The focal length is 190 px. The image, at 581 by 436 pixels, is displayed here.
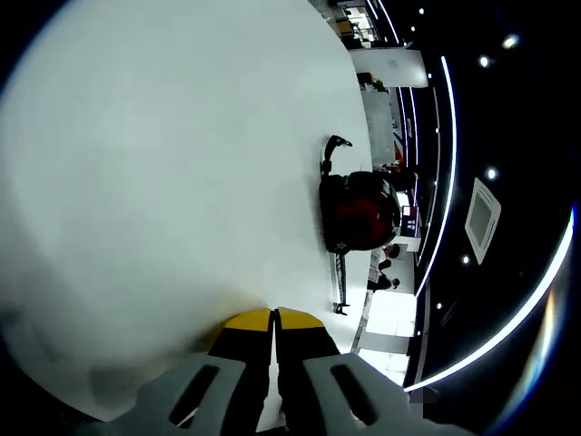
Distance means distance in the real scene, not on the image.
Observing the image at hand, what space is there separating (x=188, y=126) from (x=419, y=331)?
6102 millimetres

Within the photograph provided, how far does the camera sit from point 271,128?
4.71 inches

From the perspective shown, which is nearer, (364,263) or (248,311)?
(248,311)

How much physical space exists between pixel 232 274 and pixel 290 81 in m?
0.161

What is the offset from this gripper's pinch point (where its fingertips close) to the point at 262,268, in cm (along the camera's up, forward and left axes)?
(2.9, 0.6, 1.8)

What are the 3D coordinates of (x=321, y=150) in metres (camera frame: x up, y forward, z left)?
(0.084, 0.210, -0.042)

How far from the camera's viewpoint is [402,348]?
12.296 feet

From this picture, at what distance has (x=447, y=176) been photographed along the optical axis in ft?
11.258

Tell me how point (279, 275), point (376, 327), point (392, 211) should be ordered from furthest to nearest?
point (376, 327) > point (392, 211) > point (279, 275)

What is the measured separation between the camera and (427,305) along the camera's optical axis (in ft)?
12.457

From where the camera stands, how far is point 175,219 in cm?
6.7

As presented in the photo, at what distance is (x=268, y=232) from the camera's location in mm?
125

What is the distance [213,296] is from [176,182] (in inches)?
2.23

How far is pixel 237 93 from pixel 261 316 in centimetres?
12.8

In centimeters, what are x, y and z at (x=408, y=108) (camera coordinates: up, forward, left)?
(343.3, 415.5, -370.4)

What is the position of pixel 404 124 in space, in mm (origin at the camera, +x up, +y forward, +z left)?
(2976, 4483, -3638)

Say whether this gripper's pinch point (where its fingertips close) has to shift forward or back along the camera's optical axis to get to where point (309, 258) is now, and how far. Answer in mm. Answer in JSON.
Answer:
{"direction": "forward", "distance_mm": 77}

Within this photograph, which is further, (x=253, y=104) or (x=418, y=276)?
(x=418, y=276)

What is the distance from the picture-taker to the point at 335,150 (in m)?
0.260

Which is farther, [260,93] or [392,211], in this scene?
[392,211]

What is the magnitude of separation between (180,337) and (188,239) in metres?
0.046

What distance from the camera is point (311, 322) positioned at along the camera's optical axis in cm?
9.4

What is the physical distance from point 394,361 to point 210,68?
20.185 ft

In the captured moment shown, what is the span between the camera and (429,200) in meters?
4.327

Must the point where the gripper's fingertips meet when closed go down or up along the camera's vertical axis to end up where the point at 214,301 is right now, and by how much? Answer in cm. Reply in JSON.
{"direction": "up", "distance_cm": 1.9}

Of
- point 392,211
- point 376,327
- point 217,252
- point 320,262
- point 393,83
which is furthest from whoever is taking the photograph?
point 376,327

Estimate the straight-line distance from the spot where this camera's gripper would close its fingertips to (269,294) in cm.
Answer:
2.2
